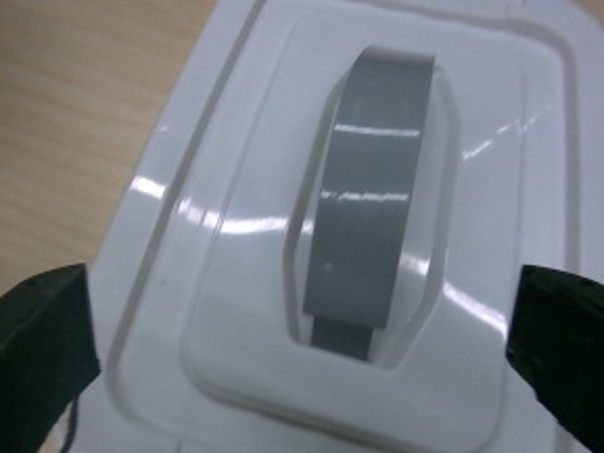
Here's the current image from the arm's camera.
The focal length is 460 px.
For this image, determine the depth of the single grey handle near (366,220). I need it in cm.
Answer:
12 centimetres from the camera.
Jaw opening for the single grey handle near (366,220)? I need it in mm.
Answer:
I'd estimate 25 millimetres.
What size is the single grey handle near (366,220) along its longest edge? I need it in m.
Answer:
0.09 metres, roughly.
